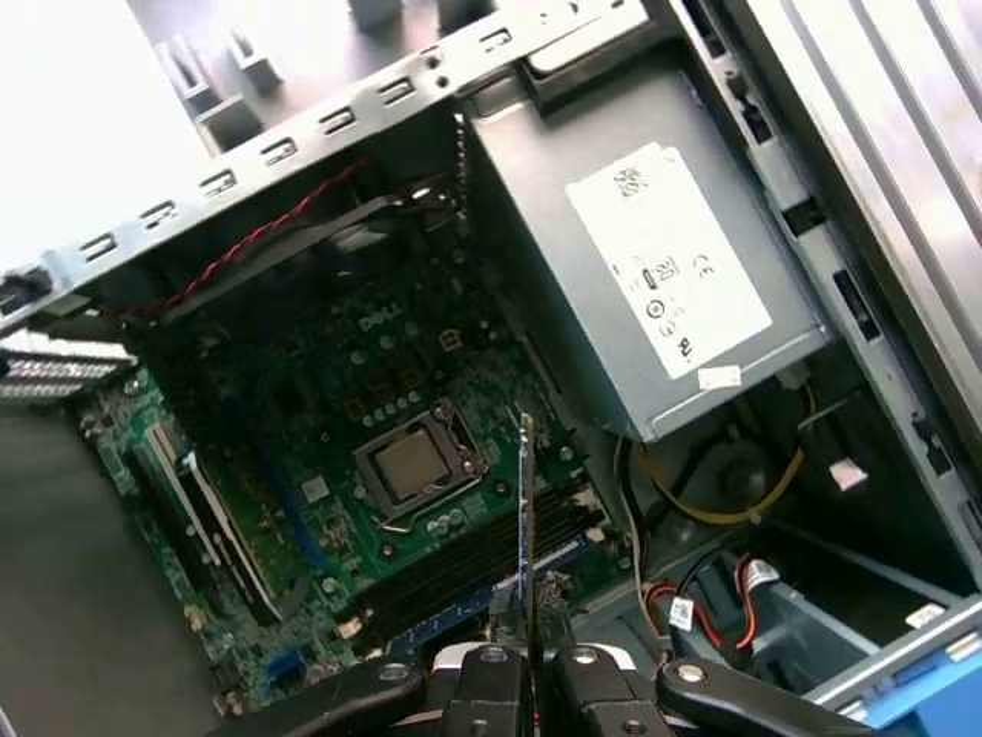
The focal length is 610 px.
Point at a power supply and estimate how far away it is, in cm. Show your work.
Pixel: (660, 277)
Opposite edges: (574, 100), (716, 405)
Span in pixels = sqrt((716 - 574)**2 + (405 - 100)**2) = 336 px
Actual span ~ 12.0 cm
Distance from the camera = focal length * actual span / span in pixels = 610 * 12.0 / 336 = 21.8 cm
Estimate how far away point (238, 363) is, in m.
0.352
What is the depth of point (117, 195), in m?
0.364
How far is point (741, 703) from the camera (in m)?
0.098
